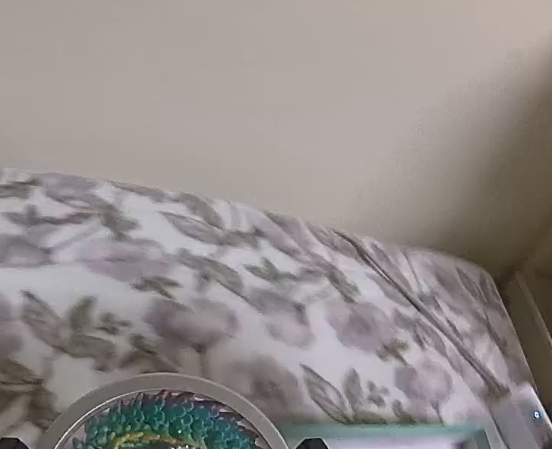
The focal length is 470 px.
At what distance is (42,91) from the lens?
0.381 meters

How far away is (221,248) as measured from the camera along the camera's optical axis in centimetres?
41.4

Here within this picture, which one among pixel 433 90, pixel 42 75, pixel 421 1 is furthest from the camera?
pixel 433 90

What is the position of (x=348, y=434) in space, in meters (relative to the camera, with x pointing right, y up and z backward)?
(0.054, -0.136, -0.291)

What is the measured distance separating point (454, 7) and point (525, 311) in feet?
1.326

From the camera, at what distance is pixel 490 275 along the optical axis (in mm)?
581

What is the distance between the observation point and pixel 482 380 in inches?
16.71

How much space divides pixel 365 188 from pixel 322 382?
24.1 cm

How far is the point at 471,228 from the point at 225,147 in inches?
13.13

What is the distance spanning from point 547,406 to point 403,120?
382 millimetres

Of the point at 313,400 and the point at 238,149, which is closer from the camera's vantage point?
the point at 313,400

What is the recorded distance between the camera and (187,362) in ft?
1.019

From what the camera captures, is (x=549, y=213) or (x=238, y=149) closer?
(x=238, y=149)

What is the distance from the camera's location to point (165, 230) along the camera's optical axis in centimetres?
40.4

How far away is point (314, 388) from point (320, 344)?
4.5cm

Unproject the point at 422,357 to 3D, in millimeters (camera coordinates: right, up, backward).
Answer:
(141, -115, -411)

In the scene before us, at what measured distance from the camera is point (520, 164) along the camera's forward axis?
528 mm

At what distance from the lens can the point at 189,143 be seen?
0.443 metres

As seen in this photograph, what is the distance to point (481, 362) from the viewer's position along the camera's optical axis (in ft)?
1.443

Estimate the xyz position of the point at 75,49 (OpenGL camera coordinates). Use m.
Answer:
(-0.165, 0.164, -0.369)

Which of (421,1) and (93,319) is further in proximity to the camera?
(421,1)

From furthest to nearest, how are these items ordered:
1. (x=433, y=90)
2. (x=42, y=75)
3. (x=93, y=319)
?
(x=433, y=90) > (x=42, y=75) > (x=93, y=319)

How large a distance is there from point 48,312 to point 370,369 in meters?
0.260
